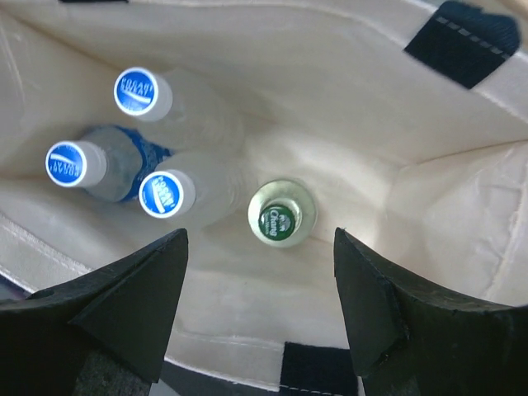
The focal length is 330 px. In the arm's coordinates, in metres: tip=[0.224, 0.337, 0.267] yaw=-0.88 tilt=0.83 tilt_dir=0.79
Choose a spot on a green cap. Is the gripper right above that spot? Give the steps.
Green cap: pixel (275, 219)
Going straight down, the gripper lands at: (277, 215)
Error right in the picture ≈ -0.002 m
Error up in the picture ≈ -0.002 m
Picture right, in the arm's axes = (cos(yaw), sin(yaw)) = (cos(-0.88), sin(-0.88)) = (0.637, -0.771)
Picture up, in the arm's axes = (-sin(yaw), cos(yaw)) = (0.771, 0.637)
Move = error right × picture right + error up × picture up = -0.002 × (0.637, -0.771) + (-0.002) × (0.771, 0.637) = (-0.003, 0.000) m
Target = tip + move = (0.224, 0.337) + (-0.003, 0.000) = (0.221, 0.337) m
Distance to move = √((-0.003)² + 0.000²) = 0.003 m
Lined up (within 0.02 m)? 0.003 < 0.02, so yes
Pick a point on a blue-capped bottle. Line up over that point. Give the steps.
Blue-capped bottle: pixel (182, 113)
Going straight down, the gripper lands at: (277, 215)
Error right in the picture ≈ -0.071 m
Error up in the picture ≈ 0.076 m
Picture right, in the arm's axes = (cos(yaw), sin(yaw)) = (cos(-0.88), sin(-0.88)) = (0.637, -0.771)
Picture up, in the arm's axes = (-sin(yaw), cos(yaw)) = (0.771, 0.637)
Move = error right × picture right + error up × picture up = -0.071 × (0.637, -0.771) + 0.076 × (0.771, 0.637) = (0.013, 0.103) m
Target = tip + move = (0.224, 0.337) + (0.013, 0.103) = (0.237, 0.440) m
Distance to move = √(0.013² + 0.103²) = 0.104 m
Lined up to begin with (within 0.02 m)? 0.104 ≥ 0.02, so no
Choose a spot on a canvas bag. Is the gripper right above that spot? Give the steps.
Canvas bag: pixel (409, 157)
Going straight down, the gripper lands at: (277, 215)
Error right in the picture ≈ 0.122 m
Error up in the picture ≈ 0.048 m
Picture right, in the arm's axes = (cos(yaw), sin(yaw)) = (cos(-0.88), sin(-0.88)) = (0.637, -0.771)
Picture up, in the arm's axes = (-sin(yaw), cos(yaw)) = (0.771, 0.637)
Move = error right × picture right + error up × picture up = 0.122 × (0.637, -0.771) + 0.048 × (0.771, 0.637) = (0.115, -0.063) m
Target = tip + move = (0.224, 0.337) + (0.115, -0.063) = (0.339, 0.274) m
Distance to move = √(0.115² + (-0.063)²) = 0.131 m
Lined up (within 0.02 m)? 0.131 ≥ 0.02, so no
